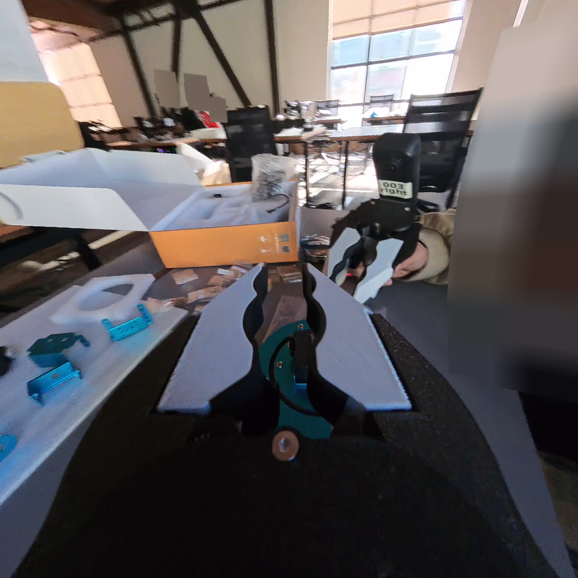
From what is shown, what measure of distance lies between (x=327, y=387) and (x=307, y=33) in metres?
7.10

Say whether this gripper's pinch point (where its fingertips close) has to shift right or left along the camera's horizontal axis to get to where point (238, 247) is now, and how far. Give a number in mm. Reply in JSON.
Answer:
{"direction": "left", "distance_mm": 100}

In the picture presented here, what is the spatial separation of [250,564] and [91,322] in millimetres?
469

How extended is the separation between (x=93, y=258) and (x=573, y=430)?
1.85 meters

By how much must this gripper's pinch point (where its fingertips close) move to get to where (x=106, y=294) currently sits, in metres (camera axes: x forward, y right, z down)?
(0.303, -0.342, 0.024)

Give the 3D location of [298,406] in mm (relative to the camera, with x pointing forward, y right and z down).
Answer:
(193, 7, 93)

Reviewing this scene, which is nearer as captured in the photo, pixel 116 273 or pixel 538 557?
pixel 538 557

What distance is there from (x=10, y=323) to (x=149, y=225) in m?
0.28

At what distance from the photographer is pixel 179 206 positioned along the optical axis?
0.60 m

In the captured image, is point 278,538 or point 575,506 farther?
point 575,506

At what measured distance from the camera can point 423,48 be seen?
4.46 meters

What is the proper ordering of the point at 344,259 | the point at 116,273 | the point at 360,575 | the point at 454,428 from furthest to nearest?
1. the point at 116,273
2. the point at 344,259
3. the point at 454,428
4. the point at 360,575

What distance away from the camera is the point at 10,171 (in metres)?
0.49

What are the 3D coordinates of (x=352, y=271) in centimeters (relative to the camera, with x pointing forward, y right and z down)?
(35.2, 9.2, -2.5)

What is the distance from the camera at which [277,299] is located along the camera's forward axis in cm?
41.2

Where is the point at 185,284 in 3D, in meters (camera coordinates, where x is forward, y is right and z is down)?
(0.470, -0.200, -0.009)

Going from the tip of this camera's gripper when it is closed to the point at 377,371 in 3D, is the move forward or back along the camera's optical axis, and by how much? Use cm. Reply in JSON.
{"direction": "back", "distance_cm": 8.0}

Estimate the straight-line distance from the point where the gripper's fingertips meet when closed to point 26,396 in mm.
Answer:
380

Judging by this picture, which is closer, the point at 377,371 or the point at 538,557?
the point at 538,557

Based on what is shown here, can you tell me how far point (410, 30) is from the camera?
440.6 centimetres

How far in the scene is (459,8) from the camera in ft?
13.23

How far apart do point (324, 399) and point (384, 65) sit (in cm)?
678.0

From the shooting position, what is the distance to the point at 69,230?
3.326 ft

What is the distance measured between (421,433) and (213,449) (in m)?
0.05

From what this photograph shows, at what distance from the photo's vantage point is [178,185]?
2.350 ft

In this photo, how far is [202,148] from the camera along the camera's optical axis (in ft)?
11.05

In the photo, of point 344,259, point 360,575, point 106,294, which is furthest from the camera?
point 106,294
